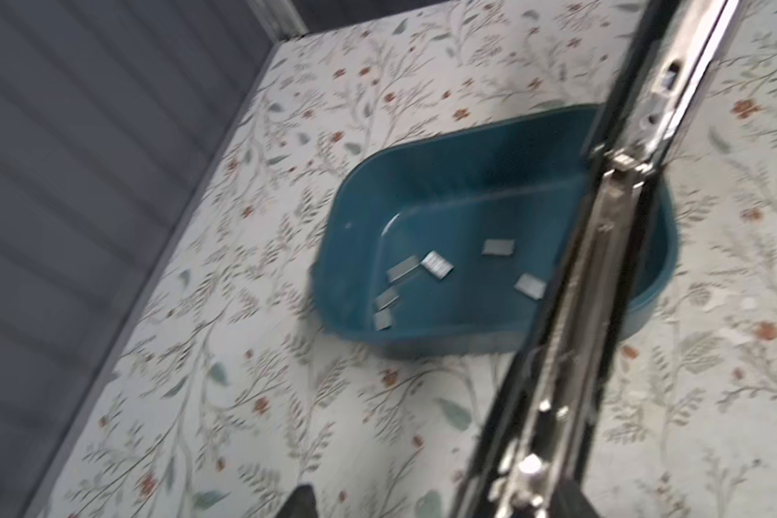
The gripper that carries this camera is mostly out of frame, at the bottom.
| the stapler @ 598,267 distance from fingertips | 0.094m |
